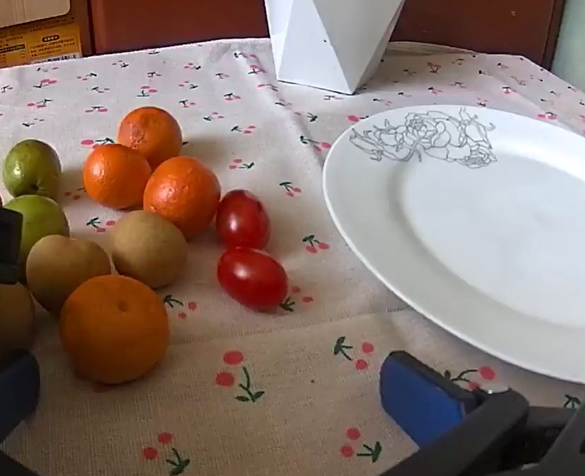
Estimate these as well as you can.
**Question:** Along the viewing direction, how far away is the spot seen at (x=334, y=22)?
**Answer:** 30.8 centimetres.

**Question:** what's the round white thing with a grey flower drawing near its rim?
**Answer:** a plate

**Question:** Given pixel (x=432, y=398) and pixel (x=497, y=344), return the one closer to the camera.
**Answer:** Pixel (x=432, y=398).

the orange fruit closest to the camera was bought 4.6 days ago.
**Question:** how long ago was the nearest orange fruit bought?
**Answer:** 4.6 days ago

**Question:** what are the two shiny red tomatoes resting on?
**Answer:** the patterned tablecloth

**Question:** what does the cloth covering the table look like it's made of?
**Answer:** it looks like a woven fabric, maybe cotton or linen.

